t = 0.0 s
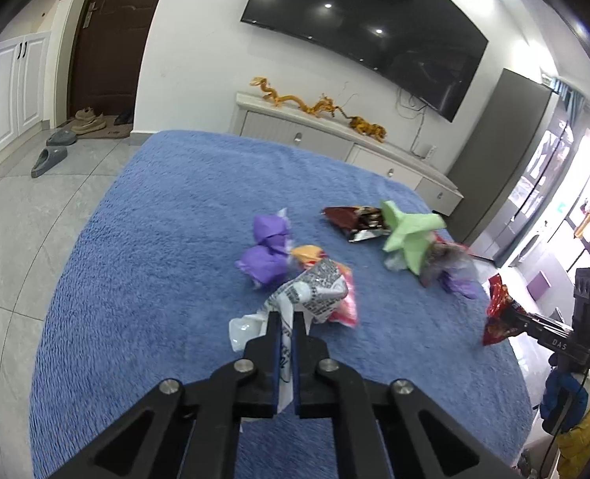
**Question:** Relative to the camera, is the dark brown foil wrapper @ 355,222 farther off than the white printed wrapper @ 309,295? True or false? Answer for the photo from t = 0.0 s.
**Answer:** true

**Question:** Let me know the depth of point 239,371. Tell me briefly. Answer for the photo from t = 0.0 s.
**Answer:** Depth: 0.070m.

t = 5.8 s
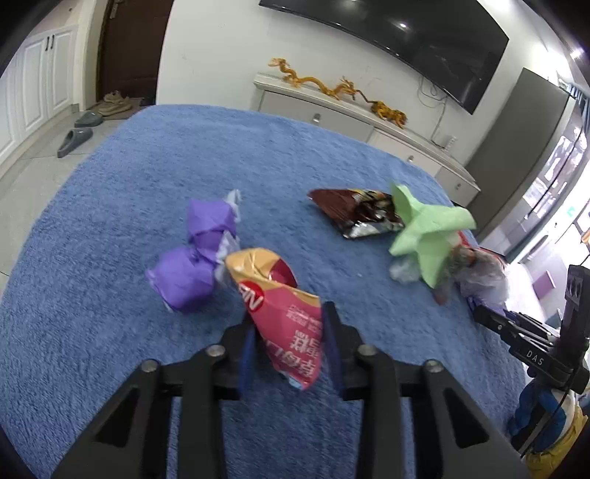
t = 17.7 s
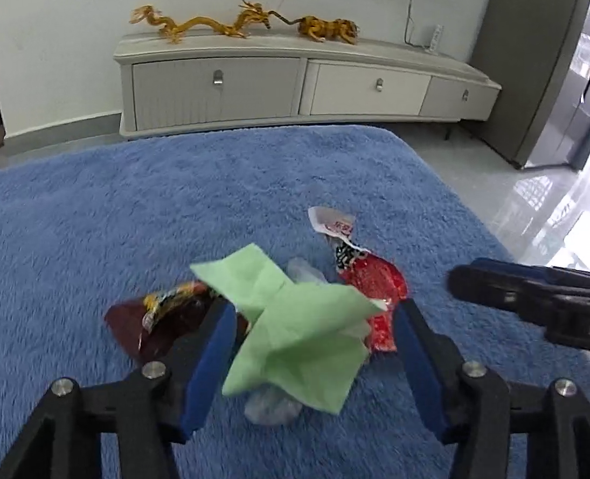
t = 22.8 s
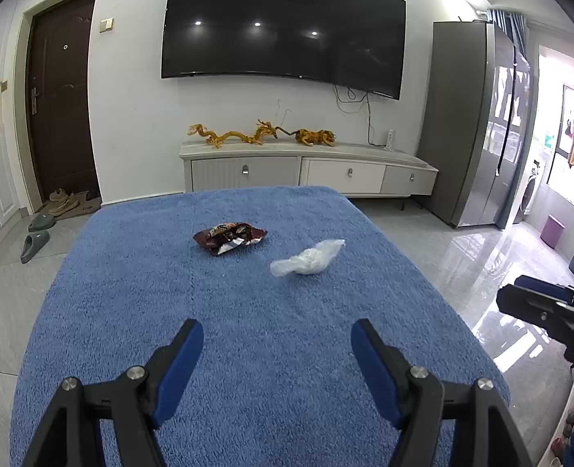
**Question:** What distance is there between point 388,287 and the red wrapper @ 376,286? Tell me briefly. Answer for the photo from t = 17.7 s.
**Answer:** The distance is about 0.007m.

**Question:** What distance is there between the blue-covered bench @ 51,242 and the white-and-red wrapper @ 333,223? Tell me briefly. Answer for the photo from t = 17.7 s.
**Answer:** They're about 0.222m apart.

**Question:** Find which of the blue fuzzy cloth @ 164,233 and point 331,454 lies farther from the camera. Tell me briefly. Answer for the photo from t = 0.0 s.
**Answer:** Looks like the blue fuzzy cloth @ 164,233.

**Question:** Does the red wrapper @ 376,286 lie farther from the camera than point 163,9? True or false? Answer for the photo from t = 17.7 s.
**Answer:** false

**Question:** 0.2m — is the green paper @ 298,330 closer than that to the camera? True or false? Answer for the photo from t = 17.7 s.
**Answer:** true

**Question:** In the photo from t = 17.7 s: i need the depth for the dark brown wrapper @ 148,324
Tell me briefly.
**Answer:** It's about 0.154m away.

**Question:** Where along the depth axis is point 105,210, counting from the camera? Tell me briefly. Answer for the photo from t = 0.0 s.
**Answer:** About 0.185m.

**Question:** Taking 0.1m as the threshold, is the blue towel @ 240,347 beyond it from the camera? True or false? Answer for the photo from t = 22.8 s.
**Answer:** true

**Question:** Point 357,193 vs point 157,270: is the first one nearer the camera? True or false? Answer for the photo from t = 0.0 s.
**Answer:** false

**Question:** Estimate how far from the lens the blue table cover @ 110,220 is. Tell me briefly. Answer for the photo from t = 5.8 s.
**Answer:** The camera is 0.130m from the blue table cover @ 110,220.

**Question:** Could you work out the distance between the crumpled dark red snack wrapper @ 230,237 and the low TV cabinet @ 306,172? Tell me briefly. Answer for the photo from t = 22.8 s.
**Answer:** 1.094m

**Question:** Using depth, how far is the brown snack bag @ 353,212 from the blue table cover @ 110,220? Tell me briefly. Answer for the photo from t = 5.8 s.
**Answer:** Looks like 0.194m.

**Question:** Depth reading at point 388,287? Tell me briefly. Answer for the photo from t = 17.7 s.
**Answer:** The depth is 0.203m.

